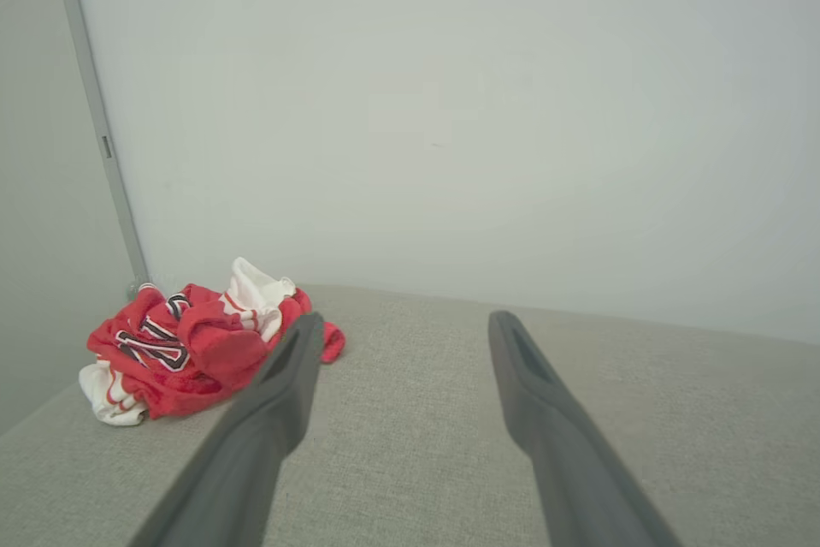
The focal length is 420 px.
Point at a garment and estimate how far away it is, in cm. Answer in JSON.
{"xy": [185, 343], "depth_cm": 29.6}
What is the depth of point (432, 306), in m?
0.496
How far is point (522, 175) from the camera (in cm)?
61.9
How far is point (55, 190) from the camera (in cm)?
65.5
